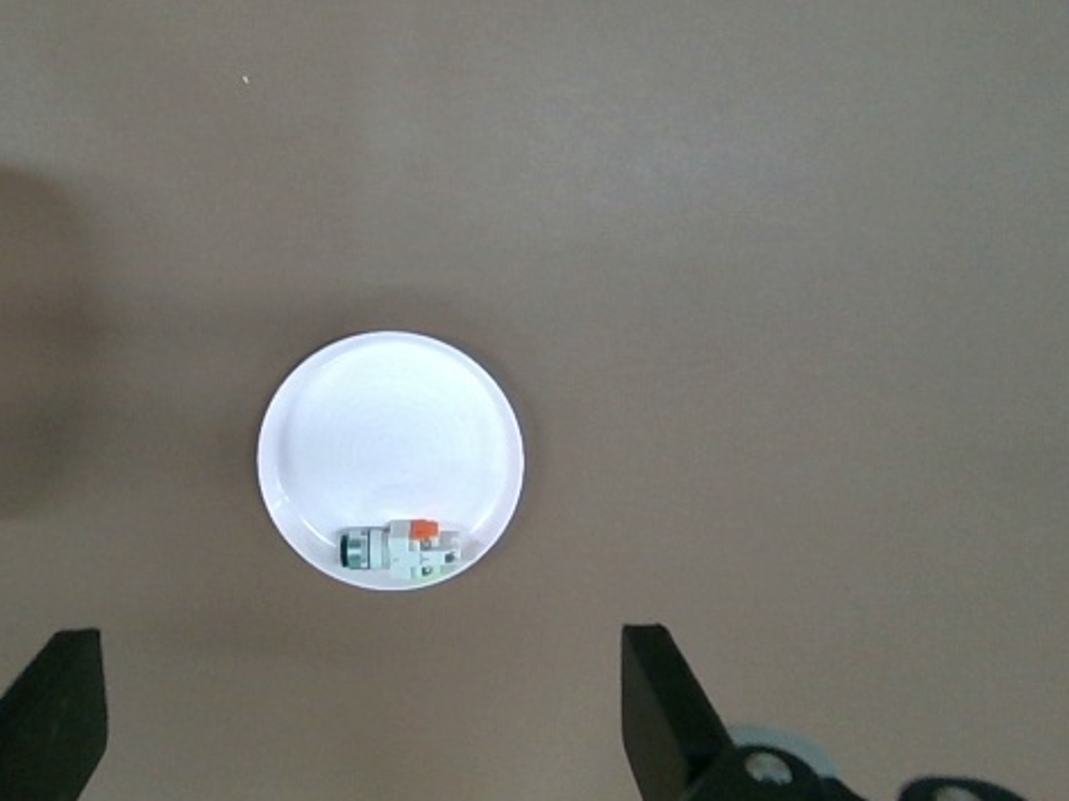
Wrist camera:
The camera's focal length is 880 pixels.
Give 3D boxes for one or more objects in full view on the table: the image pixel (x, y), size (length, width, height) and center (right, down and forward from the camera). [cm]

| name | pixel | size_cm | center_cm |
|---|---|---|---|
| white round plate | [375, 427] | [17.9, 17.9, 1.6] | [-10.1, 4.2, 61.7] |

